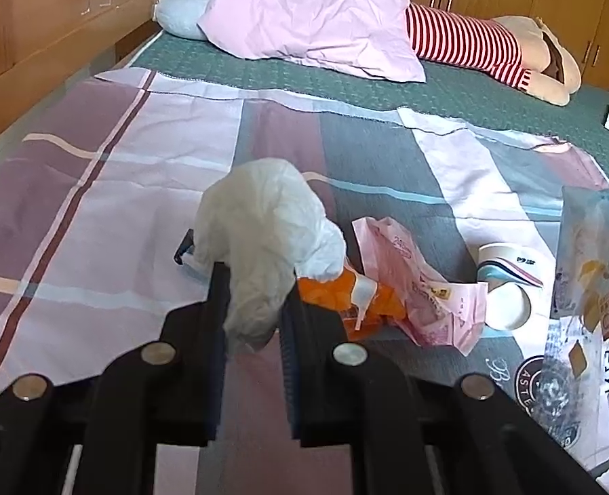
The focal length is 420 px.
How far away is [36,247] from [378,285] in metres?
0.284

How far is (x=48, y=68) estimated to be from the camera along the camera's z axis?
43.8 centimetres

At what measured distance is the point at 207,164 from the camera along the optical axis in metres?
0.453

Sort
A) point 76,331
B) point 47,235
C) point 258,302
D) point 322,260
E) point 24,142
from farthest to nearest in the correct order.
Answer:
point 24,142, point 47,235, point 76,331, point 322,260, point 258,302

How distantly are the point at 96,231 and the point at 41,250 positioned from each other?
5.5 cm

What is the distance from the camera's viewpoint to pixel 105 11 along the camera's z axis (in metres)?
0.571

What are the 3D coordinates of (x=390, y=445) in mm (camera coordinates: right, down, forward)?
(14, 32, 60)

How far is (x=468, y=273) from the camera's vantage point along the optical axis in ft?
1.314

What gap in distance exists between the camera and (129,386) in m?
0.068

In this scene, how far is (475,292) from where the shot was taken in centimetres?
33.1

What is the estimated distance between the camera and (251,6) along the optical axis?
71.6 centimetres

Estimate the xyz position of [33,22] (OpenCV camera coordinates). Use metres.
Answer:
(-0.326, -0.263, 0.370)

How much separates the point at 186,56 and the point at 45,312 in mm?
619

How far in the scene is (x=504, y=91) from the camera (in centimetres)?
94.0

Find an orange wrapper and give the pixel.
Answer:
(346, 302)

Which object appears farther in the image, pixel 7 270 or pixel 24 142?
pixel 24 142

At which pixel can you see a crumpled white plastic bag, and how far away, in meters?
(265, 241), 0.112 meters

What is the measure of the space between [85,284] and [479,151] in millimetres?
576

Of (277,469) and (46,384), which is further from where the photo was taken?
(277,469)

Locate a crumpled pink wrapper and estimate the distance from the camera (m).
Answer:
[411, 279], 0.314 m
